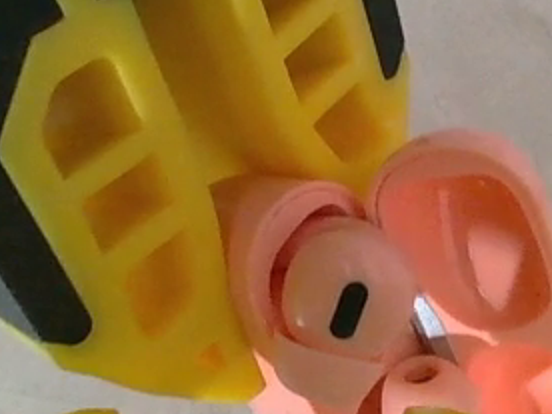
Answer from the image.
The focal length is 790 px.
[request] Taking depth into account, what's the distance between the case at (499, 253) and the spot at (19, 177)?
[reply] 61 millimeters
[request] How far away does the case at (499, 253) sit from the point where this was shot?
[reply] 104 millimeters
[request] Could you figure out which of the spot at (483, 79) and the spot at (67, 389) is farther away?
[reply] The spot at (483, 79)
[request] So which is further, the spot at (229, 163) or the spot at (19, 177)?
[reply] The spot at (229, 163)
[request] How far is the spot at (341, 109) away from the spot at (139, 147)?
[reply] 32 millimeters
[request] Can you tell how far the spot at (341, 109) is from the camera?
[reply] 107 millimeters
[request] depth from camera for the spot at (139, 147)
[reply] 87 millimeters
